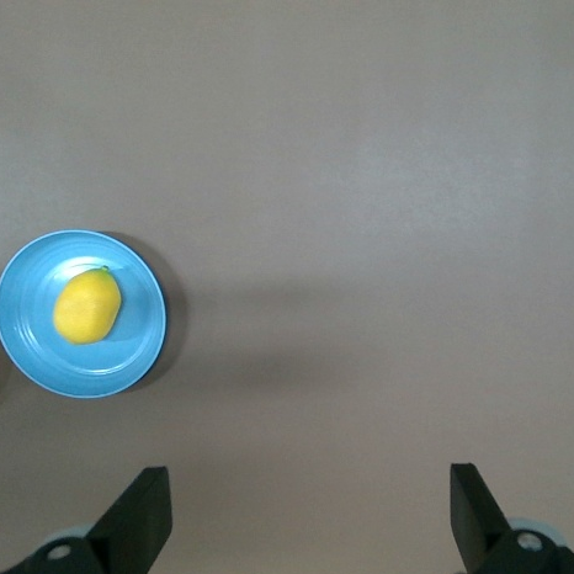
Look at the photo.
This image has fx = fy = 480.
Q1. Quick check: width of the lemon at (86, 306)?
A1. roughly 0.080 m

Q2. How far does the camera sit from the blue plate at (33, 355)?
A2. roughly 0.559 m

